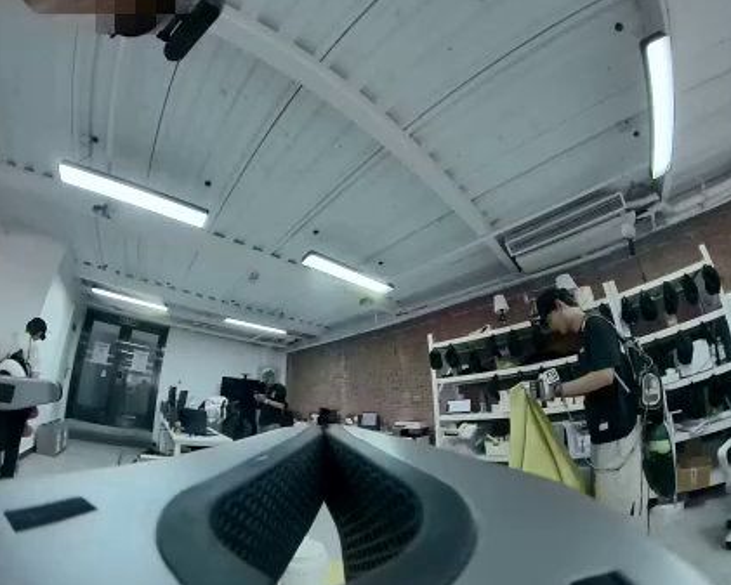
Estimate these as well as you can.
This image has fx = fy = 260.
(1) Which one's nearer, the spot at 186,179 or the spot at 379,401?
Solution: the spot at 186,179
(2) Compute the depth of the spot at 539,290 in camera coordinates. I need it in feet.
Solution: roughly 9.8 ft
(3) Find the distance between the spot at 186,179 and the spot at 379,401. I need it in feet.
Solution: roughly 13.5 ft
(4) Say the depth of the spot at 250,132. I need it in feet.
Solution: roughly 5.2 ft
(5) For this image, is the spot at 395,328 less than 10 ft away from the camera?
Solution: no
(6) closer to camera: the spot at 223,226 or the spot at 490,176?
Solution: the spot at 490,176
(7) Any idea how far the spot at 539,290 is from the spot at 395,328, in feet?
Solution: roughly 7.5 ft
